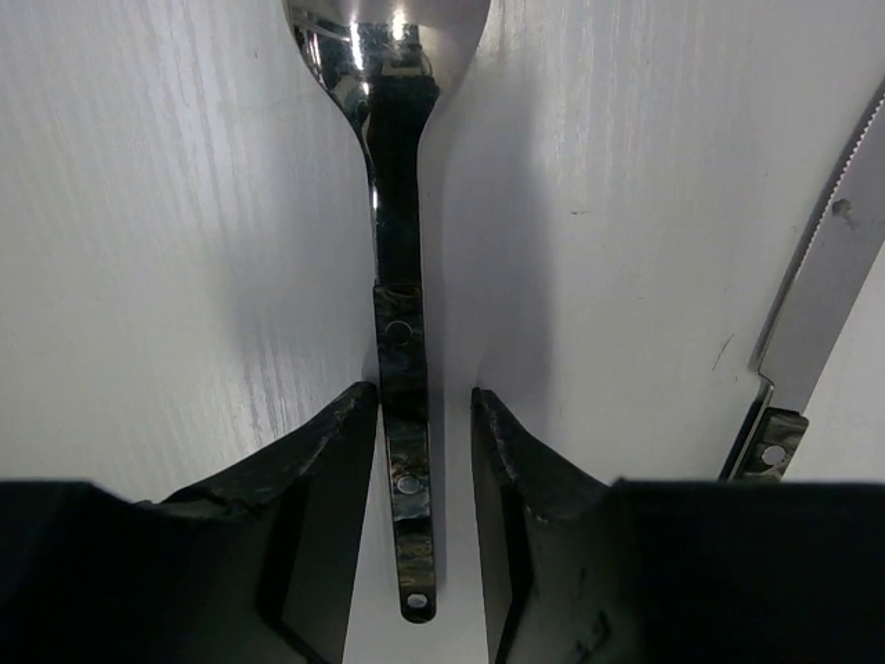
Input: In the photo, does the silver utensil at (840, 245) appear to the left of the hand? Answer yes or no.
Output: no
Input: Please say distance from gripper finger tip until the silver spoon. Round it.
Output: About 8 centimeters.
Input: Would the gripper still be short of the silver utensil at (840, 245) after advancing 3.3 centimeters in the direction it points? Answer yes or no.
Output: no
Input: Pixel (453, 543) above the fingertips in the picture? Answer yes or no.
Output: No.
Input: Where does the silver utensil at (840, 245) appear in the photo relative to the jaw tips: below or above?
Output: Above.
